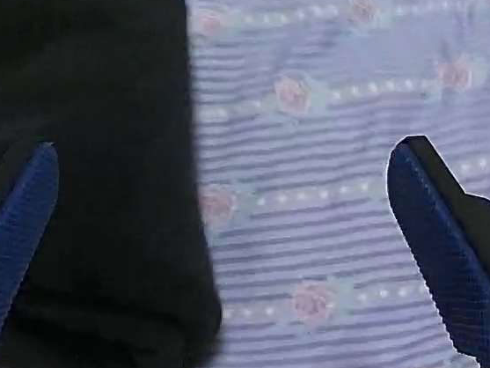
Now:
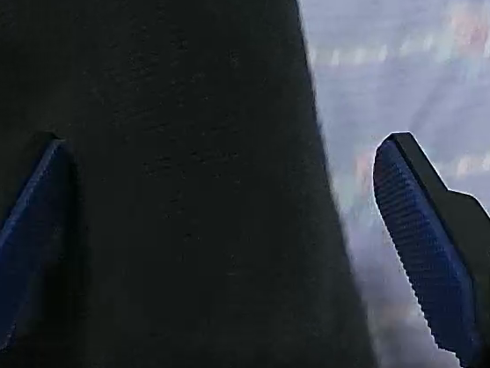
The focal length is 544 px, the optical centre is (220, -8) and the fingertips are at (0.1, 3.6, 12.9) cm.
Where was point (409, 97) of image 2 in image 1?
[238, 144]
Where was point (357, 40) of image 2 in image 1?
[201, 100]
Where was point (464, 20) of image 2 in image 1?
[287, 88]
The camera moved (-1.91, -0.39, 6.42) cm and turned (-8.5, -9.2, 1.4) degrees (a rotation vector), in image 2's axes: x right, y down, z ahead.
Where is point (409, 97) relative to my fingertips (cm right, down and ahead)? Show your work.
Same point in image 1: (238, 144)
Lens distortion: too large to triangulate
Estimated depth ~ 19.1 cm
Right of the camera ~ 7.0 cm
Down from the camera ~ 3.9 cm
Offset = (right, down, depth) - fingertips = (7.0, 3.9, 19.1) - (0.1, 3.6, 12.9) = (6.9, 0.3, 6.2) cm
Between the fingers? no
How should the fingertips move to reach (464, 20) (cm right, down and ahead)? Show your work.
Same point in image 1: (287, 88)
Lens distortion: too large to triangulate
Estimated depth ~ 19.9 cm
Right of the camera ~ 9.6 cm
Down from the camera ~ 1.1 cm
Offset = (right, down, depth) - fingertips = (9.6, 1.1, 19.9) - (0.1, 3.6, 12.9) = (9.5, -2.5, 7.0) cm
Between the fingers? no
